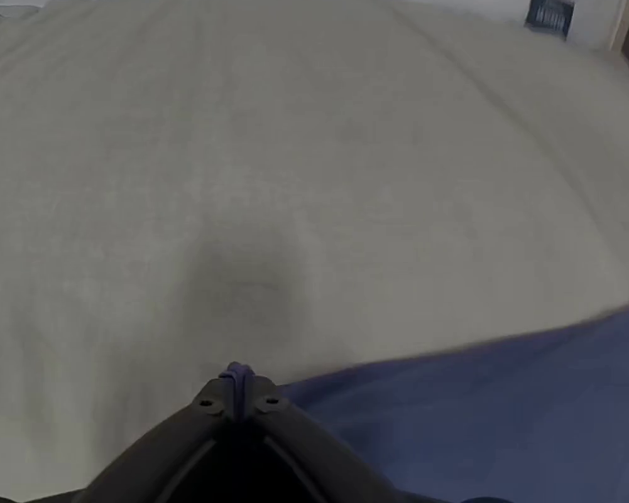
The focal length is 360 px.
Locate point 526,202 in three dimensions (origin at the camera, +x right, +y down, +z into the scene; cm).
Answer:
(16.0, -3.2, 24.2)

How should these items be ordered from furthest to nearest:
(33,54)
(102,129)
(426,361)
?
(33,54)
(102,129)
(426,361)

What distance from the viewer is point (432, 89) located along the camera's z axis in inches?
12.90

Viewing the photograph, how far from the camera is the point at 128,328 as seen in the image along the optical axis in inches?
5.44

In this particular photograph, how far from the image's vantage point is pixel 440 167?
0.807 ft

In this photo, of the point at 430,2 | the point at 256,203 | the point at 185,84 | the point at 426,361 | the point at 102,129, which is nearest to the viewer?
the point at 426,361

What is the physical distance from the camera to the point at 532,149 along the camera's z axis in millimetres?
293

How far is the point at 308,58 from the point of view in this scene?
0.332 m

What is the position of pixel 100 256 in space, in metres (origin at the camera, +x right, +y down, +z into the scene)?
(-0.105, 0.004, 0.156)

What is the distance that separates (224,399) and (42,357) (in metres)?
0.094

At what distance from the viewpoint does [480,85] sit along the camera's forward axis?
0.362 metres

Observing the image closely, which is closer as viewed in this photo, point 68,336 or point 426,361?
point 68,336

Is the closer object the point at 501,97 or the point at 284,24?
the point at 501,97

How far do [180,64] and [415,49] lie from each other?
292 mm

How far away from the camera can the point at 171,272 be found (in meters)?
0.159

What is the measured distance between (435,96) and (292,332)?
27.6 cm

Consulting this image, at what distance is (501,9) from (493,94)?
69.6 cm

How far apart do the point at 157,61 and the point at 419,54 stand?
30.8cm

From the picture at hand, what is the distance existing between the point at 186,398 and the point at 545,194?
0.936ft

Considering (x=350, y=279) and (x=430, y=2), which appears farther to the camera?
(x=430, y=2)

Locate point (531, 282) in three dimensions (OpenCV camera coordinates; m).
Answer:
(0.133, 0.021, 0.197)

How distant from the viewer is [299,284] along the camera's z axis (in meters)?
0.169

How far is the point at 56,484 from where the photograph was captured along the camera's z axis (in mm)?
92
